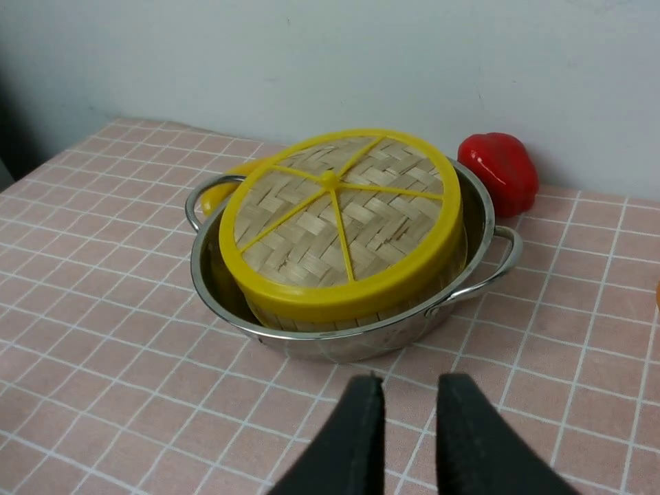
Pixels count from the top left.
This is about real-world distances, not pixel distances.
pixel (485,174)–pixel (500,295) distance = 0.14 m
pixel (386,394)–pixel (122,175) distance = 0.55 m
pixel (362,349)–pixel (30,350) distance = 0.35 m
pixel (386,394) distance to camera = 0.51 m
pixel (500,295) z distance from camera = 0.56 m
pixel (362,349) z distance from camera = 0.50 m
